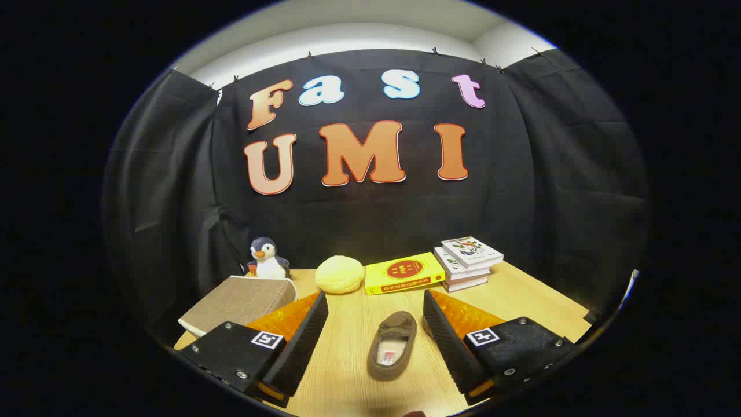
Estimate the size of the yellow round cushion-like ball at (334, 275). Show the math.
Actual span ≈ 16.4 cm
Edges: (314, 275), (365, 275)
Apparent span = 365 - 314 = 51 px
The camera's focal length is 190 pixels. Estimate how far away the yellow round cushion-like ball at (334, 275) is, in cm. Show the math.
Depth = focal length × actual span / apparent span = 190 × 16.4 / 51 = 61.1 cm
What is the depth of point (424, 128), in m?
0.76
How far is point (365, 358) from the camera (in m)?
0.30
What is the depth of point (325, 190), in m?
0.82
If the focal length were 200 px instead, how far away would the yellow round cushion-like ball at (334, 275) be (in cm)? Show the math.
Depth = focal length × actual span / apparent span = 200 × 16.4 / 51 = 64.3 cm
